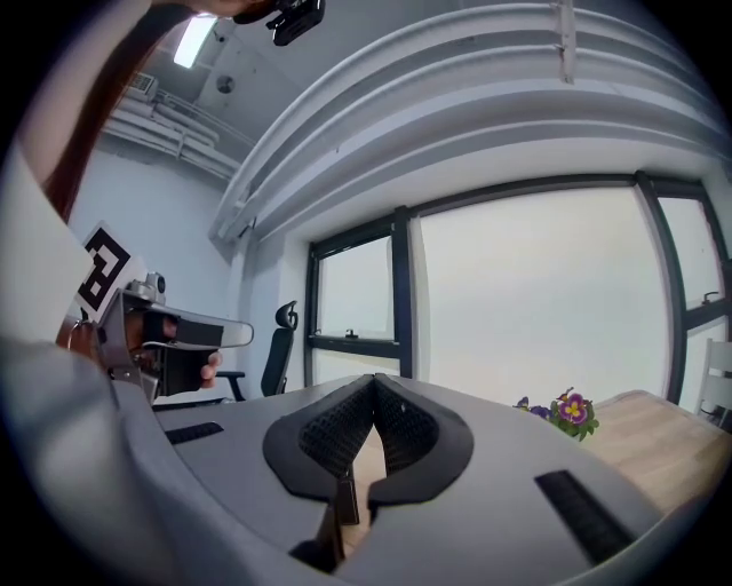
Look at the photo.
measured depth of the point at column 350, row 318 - 127 cm.
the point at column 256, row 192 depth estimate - 106 cm.
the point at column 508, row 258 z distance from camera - 76 cm.
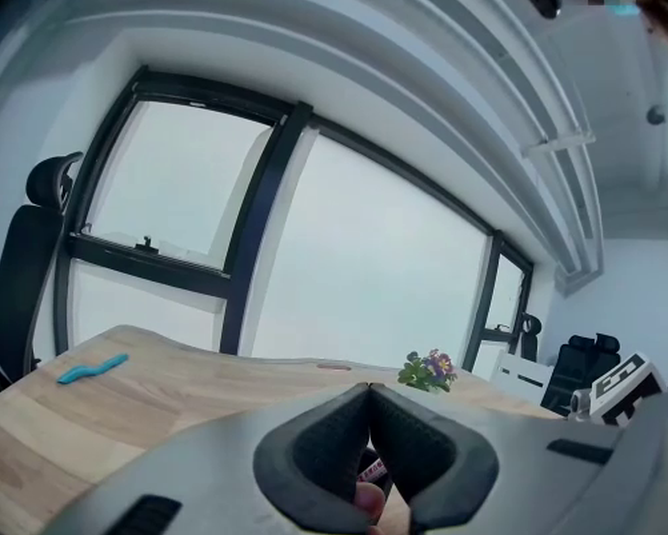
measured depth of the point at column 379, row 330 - 108 cm.
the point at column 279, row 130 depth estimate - 83 cm.
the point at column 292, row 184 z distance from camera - 92 cm.
